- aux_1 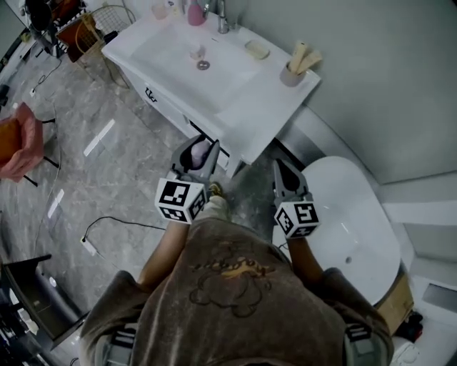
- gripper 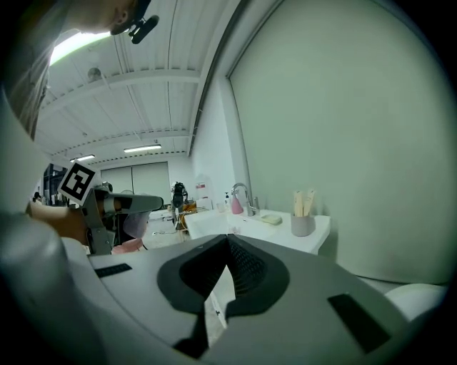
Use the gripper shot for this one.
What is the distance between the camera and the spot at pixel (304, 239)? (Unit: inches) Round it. It's about 14 inches away.
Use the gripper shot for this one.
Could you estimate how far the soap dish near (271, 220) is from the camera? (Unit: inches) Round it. About 23 inches.
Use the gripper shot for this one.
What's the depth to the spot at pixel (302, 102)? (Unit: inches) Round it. It's about 20 inches away.
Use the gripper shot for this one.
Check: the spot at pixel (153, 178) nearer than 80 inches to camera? No.
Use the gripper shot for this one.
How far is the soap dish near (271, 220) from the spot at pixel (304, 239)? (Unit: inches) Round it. About 9 inches apart.
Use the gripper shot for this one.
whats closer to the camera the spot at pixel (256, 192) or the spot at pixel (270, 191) Should be the spot at pixel (270, 191).
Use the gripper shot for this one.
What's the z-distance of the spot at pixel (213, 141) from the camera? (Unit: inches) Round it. Around 64 inches.
